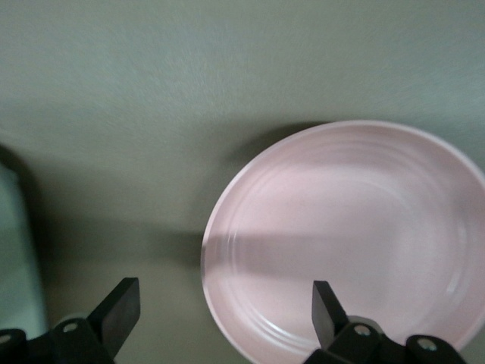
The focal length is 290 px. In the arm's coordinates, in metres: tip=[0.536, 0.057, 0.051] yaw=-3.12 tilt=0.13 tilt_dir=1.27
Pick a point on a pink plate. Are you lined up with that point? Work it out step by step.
Pink plate: pixel (369, 208)
Going straight down, the gripper lands at: (234, 252)
Gap right in the image ~ 0.098 m
Gap up in the image ~ 0.034 m
Image right, in the arm's axes = (cos(yaw), sin(yaw)) = (cos(-3.12), sin(-3.12)) = (-1.000, -0.022)
Image up, in the arm's axes = (-sin(yaw), cos(yaw)) = (0.022, -1.000)
Move = gap right * image right + gap up * image up = 0.098 * (-1.000, -0.022) + 0.034 * (0.022, -1.000) = (-0.097, -0.036) m
Target = tip + move = (0.536, 0.057) + (-0.097, -0.036) = (0.439, 0.021) m
Length of the move = sqrt((-0.097)**2 + (-0.036)**2) = 0.103 m
Lined up (within 0.02 m)? 0.103 >= 0.02, so no
